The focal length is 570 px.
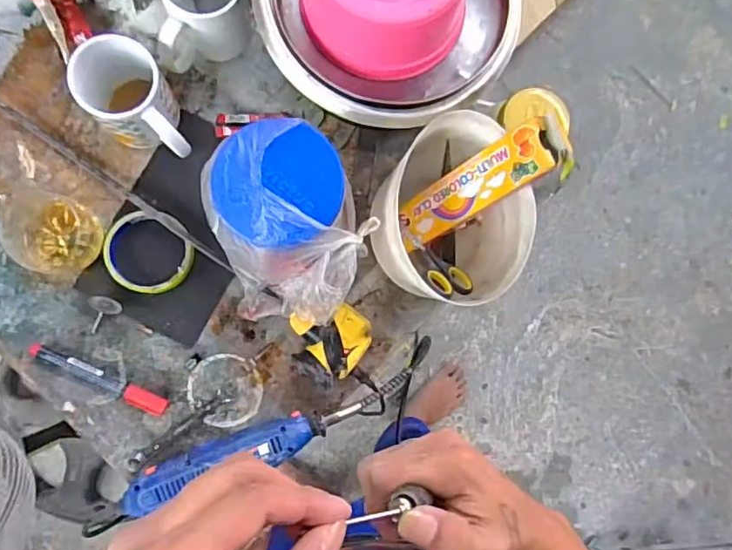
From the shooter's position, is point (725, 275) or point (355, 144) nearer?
point (355, 144)

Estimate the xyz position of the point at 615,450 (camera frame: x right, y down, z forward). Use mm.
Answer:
(637, 446, 1401)

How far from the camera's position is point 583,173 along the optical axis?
1498 millimetres

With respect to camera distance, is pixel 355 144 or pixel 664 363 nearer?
pixel 355 144

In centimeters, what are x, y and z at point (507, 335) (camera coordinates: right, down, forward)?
(36.2, 15.4, 141.6)

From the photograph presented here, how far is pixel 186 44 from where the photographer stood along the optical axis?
24.20 inches

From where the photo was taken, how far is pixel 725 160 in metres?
1.54

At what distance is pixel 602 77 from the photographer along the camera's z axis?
1.53 m

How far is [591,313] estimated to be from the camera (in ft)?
4.72

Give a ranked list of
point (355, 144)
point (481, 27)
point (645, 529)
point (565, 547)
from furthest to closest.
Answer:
point (645, 529), point (355, 144), point (481, 27), point (565, 547)

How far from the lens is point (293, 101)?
0.66 m

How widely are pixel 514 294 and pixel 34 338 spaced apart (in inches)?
43.27

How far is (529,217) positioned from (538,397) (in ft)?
3.24

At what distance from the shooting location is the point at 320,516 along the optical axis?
247mm

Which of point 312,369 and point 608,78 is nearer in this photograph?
point 312,369

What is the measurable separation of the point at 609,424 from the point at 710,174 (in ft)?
2.46

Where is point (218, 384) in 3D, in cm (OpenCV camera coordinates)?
(-15.7, 12.0, 61.9)

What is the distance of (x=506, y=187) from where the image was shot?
515 millimetres

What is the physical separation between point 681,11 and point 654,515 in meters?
1.36

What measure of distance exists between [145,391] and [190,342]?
67mm

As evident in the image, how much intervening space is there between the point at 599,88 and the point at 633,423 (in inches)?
35.18

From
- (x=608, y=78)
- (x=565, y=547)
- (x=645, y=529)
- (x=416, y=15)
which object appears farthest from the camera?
(x=608, y=78)

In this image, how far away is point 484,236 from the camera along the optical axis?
0.65 meters
